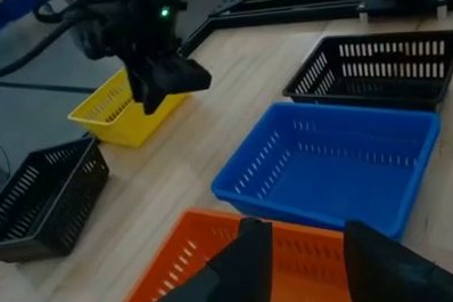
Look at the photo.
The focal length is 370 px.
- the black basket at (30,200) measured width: 16.4 centimeters.
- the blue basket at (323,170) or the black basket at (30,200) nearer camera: The blue basket.
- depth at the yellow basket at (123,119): 48.5 centimeters.
